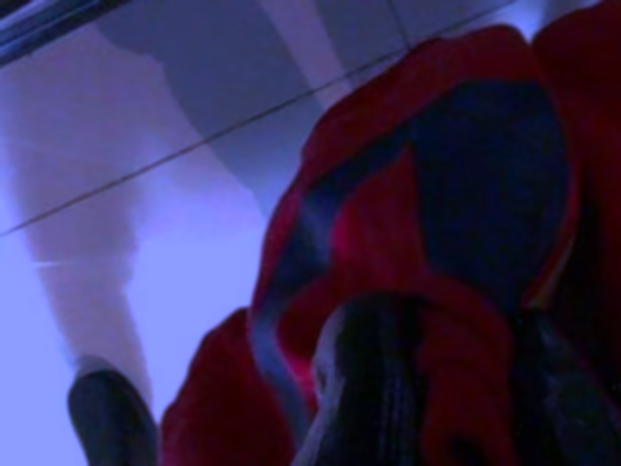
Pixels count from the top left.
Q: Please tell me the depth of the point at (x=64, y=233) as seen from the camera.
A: About 69.2 cm.
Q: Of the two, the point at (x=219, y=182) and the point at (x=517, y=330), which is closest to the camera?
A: The point at (x=517, y=330).
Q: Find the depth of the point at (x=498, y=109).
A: About 11.1 cm.
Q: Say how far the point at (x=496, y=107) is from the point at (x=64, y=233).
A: About 63.0 cm.
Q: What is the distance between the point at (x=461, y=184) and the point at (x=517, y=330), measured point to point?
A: About 2.6 cm.
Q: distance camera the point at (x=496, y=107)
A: About 11.1 cm.
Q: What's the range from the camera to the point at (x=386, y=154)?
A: About 11.5 cm.
